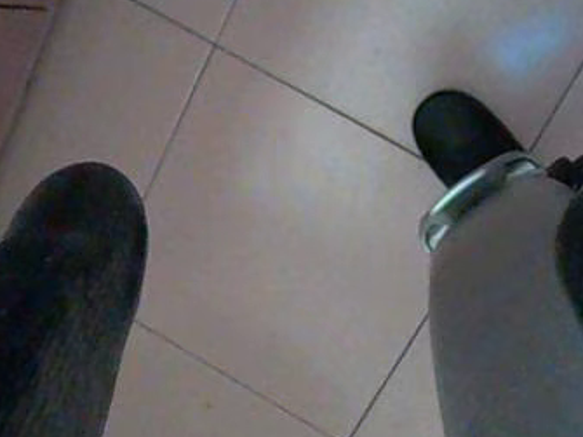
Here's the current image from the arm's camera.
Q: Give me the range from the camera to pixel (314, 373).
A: 71.6cm
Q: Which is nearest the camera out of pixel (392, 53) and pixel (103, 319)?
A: Pixel (103, 319)
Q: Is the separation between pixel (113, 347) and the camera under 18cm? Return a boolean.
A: True
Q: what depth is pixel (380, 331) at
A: 68.6cm
